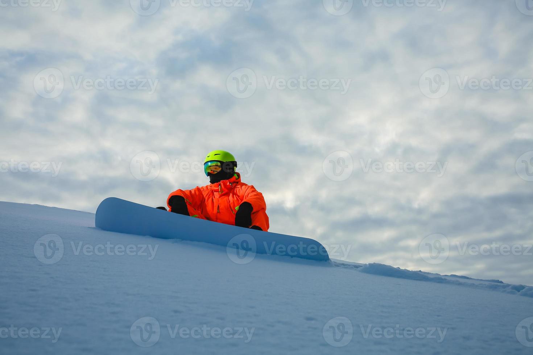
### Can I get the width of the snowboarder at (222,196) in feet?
1.6 feet

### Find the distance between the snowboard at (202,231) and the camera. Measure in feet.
7.8 feet

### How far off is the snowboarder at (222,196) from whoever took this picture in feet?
9.3 feet

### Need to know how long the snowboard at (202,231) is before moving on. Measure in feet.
4.8 feet

